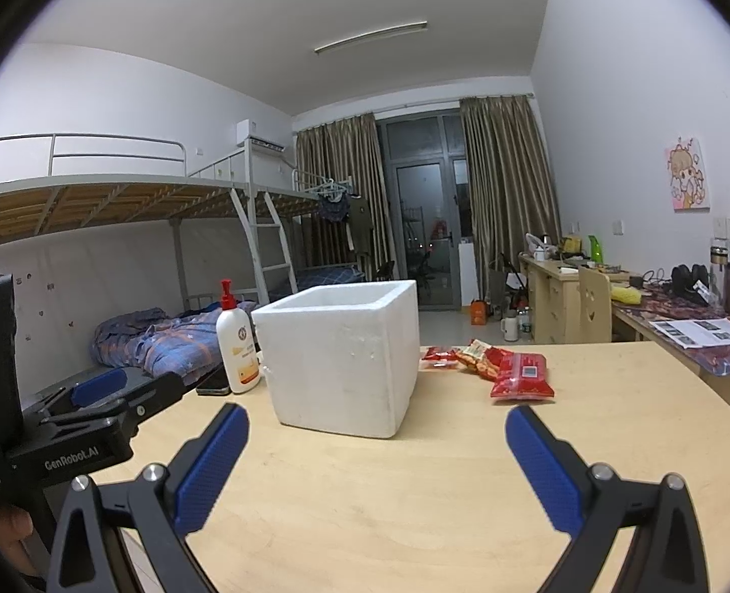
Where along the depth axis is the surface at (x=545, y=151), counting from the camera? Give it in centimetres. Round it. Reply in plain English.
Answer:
297 cm, roughly.
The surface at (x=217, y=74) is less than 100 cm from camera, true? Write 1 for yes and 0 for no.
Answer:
0
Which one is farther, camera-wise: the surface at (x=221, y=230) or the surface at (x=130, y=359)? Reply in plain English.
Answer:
It would be the surface at (x=221, y=230).
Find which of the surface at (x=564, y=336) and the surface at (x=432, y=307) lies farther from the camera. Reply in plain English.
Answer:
The surface at (x=432, y=307) is the more distant one.
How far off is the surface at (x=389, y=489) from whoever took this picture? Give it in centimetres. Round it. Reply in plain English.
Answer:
25 cm.
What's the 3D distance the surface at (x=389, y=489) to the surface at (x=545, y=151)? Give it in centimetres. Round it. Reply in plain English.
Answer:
My estimate is 398 cm.
